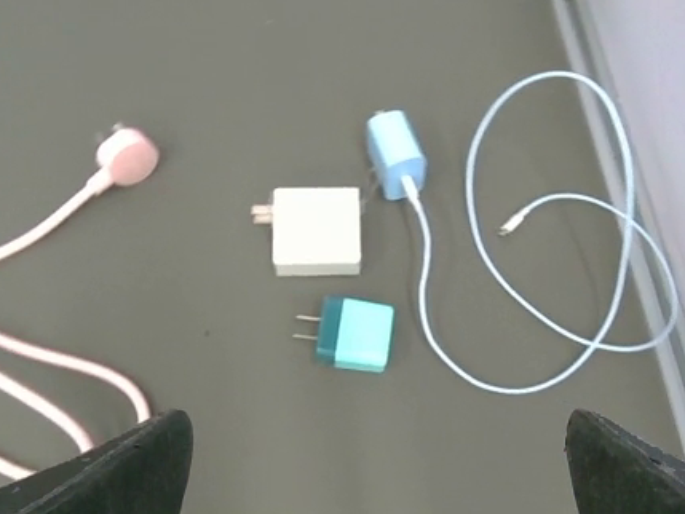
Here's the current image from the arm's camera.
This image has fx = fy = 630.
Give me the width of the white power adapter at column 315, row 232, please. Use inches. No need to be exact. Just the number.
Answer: 2
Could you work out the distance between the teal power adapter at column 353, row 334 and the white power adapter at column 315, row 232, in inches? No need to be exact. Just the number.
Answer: 3
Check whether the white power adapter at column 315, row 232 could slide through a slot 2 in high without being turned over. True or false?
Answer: true
